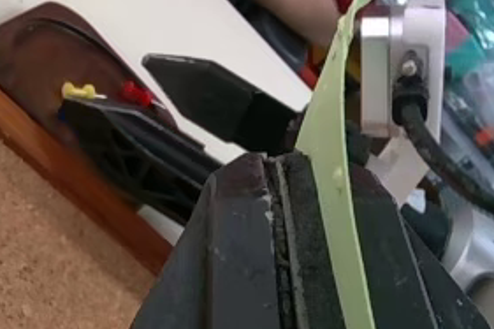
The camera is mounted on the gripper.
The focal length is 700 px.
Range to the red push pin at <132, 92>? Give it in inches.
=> 12.6 inches.
